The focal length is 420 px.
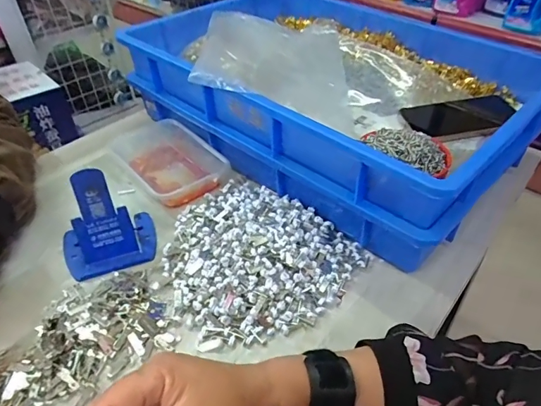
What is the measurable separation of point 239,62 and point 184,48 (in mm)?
217

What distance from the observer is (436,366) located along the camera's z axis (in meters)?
0.313

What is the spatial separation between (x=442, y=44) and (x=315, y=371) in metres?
0.518

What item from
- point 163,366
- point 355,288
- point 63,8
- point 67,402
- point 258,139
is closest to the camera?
point 163,366

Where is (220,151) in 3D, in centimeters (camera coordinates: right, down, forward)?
(-6.9, -7.1, 60.4)

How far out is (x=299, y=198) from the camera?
1.749 ft

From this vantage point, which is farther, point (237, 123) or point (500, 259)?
point (500, 259)

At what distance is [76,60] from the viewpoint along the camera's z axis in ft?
5.608

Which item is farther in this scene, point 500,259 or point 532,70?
point 500,259

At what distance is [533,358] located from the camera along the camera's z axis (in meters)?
0.298

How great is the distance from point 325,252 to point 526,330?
1.623m

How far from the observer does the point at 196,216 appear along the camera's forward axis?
538 mm

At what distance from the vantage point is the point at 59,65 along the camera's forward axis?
1713 millimetres

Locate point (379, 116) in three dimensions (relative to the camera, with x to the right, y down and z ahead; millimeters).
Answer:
(154, -121, 593)

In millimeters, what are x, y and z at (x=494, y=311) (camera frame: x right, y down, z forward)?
(976, 472, 1777)

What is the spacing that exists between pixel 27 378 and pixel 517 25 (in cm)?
149.8

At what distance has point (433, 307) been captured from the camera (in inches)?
17.34

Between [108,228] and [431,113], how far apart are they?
44.2 cm

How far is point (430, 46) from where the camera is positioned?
63.9 cm

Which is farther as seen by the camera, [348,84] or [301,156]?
[348,84]

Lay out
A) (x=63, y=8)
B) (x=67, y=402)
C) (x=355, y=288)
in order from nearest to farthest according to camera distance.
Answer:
1. (x=67, y=402)
2. (x=355, y=288)
3. (x=63, y=8)

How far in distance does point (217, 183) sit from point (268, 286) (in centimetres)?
20.6

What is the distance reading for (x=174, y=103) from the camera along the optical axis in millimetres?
632
